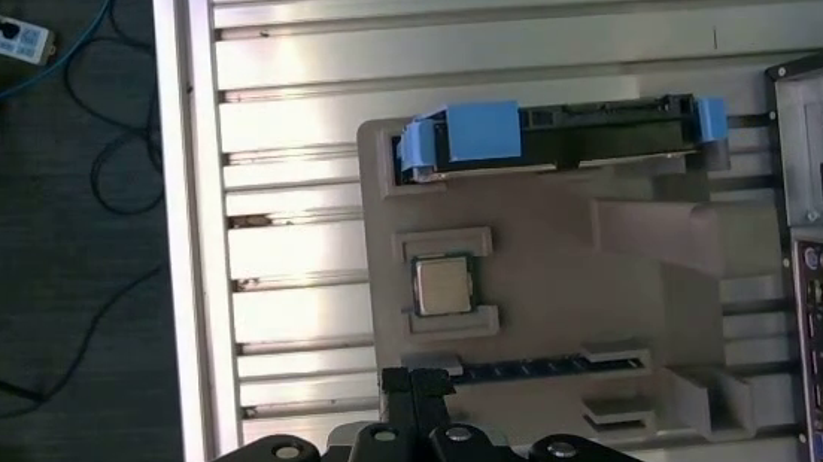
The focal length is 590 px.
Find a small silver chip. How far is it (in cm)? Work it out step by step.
Pixel: (442, 279)
Endpoints: (415, 288), (472, 284)
Size in pixels = √((472 - 415)² + (288 - 284)²) = 57 px
Real size ≈ 3.4 cm
Distance from the camera = focal length × real size / size in pixels = 590 × 3.4 / 57 = 35.2 cm
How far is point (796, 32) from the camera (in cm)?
38.0
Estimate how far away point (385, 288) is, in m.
0.364
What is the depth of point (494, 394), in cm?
36.2
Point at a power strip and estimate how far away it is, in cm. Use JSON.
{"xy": [30, 45], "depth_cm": 119.7}
